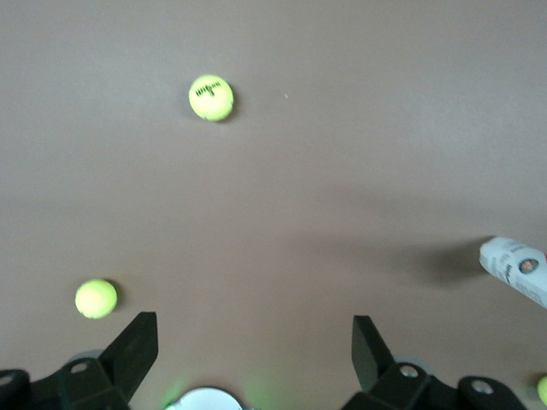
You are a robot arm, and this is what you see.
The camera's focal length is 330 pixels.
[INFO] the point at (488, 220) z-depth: 0.608m
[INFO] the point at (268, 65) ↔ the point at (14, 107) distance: 0.437m
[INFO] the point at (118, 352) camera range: 0.118m
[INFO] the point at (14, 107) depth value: 0.559m
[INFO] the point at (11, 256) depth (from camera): 0.615m
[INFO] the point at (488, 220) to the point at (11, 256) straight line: 0.891m
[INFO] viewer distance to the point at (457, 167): 0.587m
